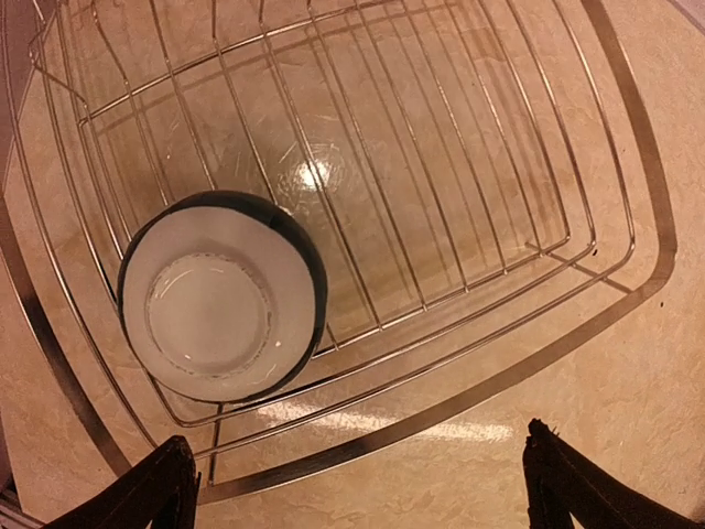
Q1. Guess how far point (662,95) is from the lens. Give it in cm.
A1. 27.5 centimeters

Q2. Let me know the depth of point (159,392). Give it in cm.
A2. 24.6 centimeters

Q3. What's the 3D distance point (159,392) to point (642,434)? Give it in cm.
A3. 48.1 centimeters

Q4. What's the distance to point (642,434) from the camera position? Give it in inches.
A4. 12.7 inches

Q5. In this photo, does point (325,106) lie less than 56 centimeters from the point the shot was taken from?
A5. Yes

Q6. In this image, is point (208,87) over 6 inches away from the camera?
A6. Yes

